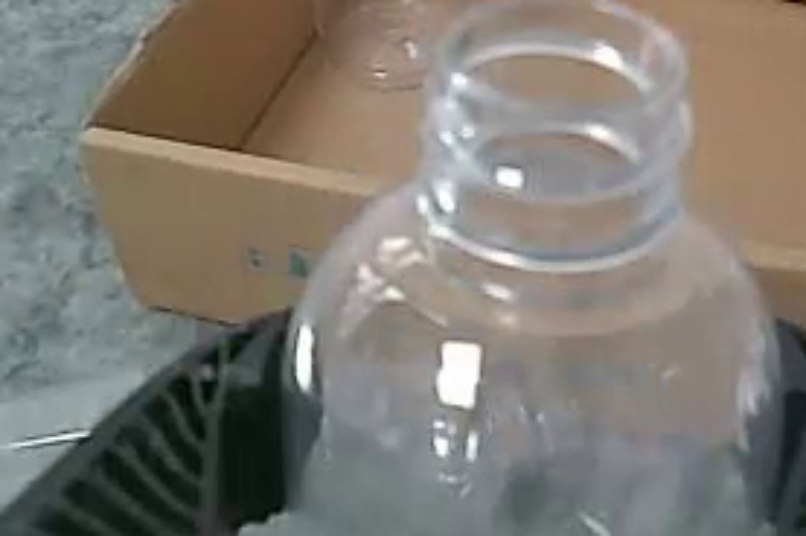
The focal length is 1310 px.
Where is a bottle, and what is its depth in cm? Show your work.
Position in the image: (536, 388)
Endpoints: (286, 390), (781, 390)
Span in the image = 781 − 286 = 495 px
Actual span ≈ 4.4 cm
Depth = focal length × actual span ÷ span in the image = 1310 × 4.4 ÷ 495 = 11.6 cm
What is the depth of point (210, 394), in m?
0.113
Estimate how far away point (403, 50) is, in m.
0.374
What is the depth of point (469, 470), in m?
0.112
